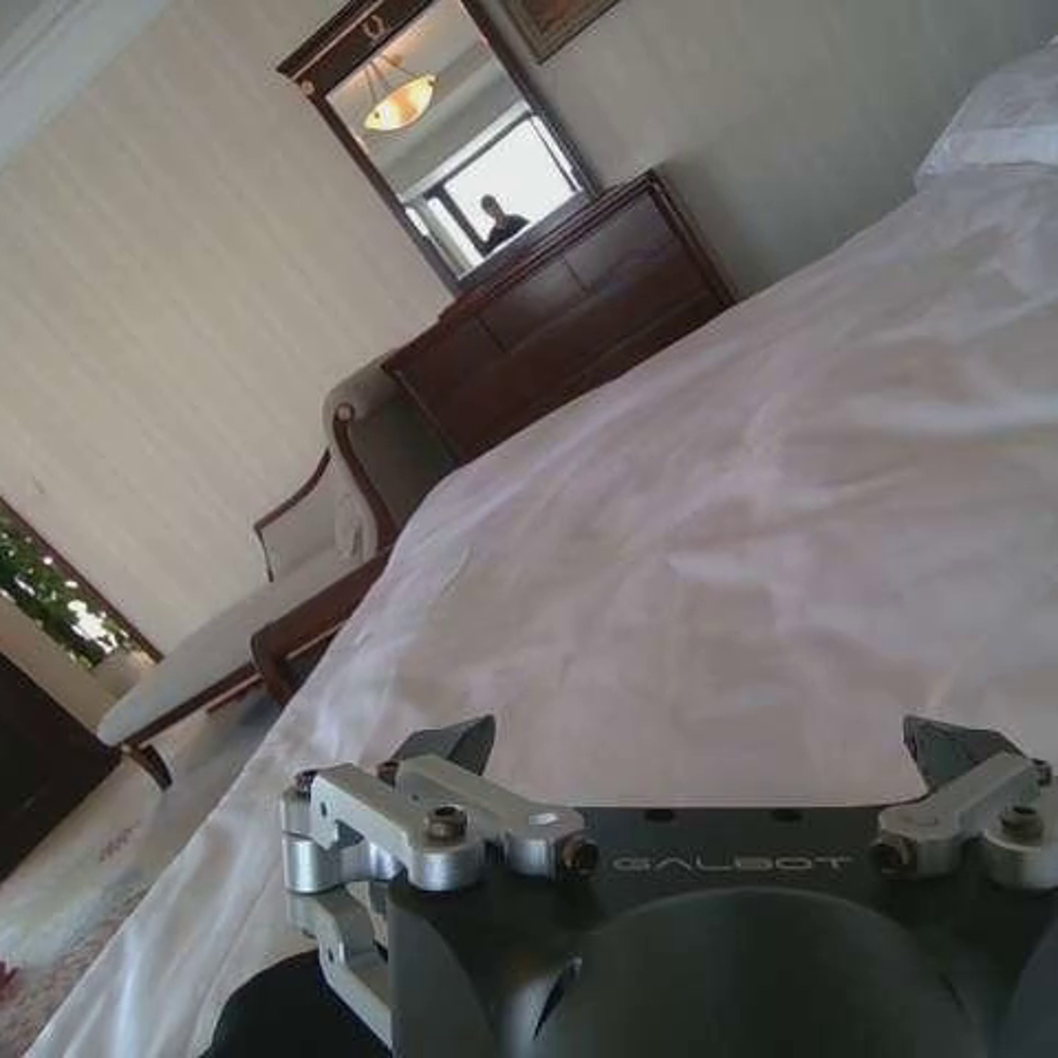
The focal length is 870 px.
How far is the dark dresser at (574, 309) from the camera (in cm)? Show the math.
Real size ≈ 114.3 cm
Edge pixels: (422, 409), (694, 232)
Apparent size = sqrt((694 - 422)^2 + (409 - 232)^2) = 325 px
Distance from the camera = focal length * real size / apparent size = 870 * 114.3 / 325 = 306.0 cm
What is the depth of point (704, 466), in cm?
79.4
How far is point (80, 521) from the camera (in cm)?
396.4
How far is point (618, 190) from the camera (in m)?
2.811
